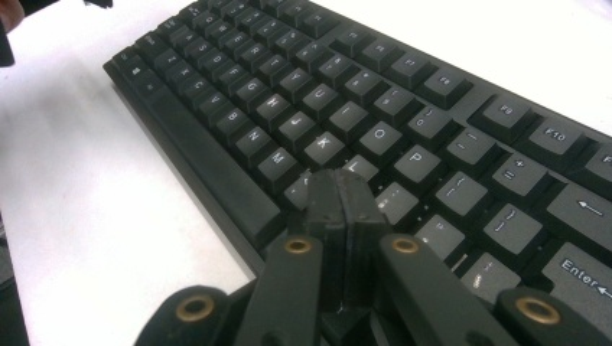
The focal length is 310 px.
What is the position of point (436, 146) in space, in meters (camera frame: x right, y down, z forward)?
(0.053, -0.011, 0.125)

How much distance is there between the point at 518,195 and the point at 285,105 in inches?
4.03

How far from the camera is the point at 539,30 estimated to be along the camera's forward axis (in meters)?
0.174

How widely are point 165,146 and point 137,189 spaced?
30 mm

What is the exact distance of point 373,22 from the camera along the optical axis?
0.206 meters

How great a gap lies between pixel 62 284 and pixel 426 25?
0.805 feet

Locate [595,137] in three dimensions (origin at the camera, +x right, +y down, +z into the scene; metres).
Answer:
(0.106, -0.013, 0.113)

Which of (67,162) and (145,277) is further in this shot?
(67,162)

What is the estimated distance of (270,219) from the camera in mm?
122

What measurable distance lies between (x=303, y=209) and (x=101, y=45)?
25.3cm

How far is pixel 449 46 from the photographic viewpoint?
0.181 meters

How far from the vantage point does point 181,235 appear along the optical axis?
150 millimetres

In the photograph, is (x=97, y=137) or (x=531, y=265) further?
(x=97, y=137)

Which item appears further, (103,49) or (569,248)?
(103,49)

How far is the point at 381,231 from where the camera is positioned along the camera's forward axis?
7.4cm

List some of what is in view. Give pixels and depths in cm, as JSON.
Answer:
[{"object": "keyboard", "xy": [303, 108], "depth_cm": 15.2}]

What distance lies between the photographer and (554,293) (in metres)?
0.090

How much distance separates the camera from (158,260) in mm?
145
